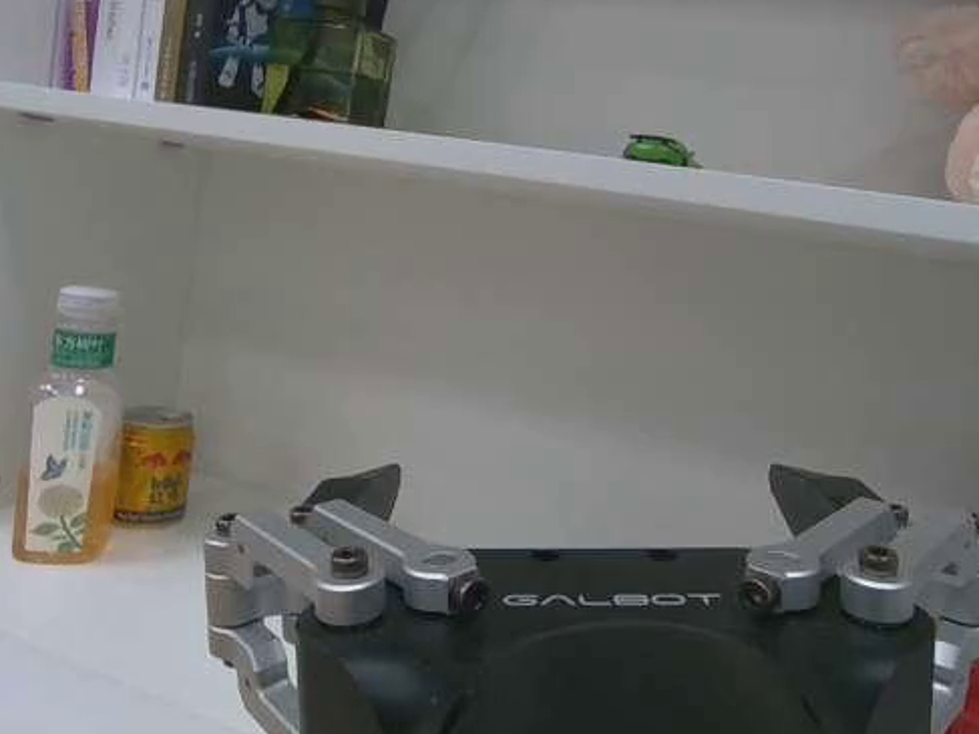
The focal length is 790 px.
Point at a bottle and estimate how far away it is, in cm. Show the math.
Position in the image: (71, 453)
Opposite edges: (58, 564), (92, 289)
Size in the image = sqrt((92 - 58)^2 + (564 - 289)^2) = 277 px
Physical size ≈ 20.4 cm
Distance from the camera = focal length * physical size / size in the image = 790 * 20.4 / 277 = 58.2 cm
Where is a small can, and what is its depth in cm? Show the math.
Position in the image: (157, 467)
Opposite edges: (151, 522), (160, 409)
Size in the image = sqrt((160 - 151)^2 + (522 - 409)^2) = 113 px
Physical size ≈ 9.3 cm
Distance from the camera = focal length * physical size / size in the image = 790 * 9.3 / 113 = 65.0 cm
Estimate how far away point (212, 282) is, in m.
0.800
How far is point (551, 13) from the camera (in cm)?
67.7
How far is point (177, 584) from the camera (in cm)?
58.2
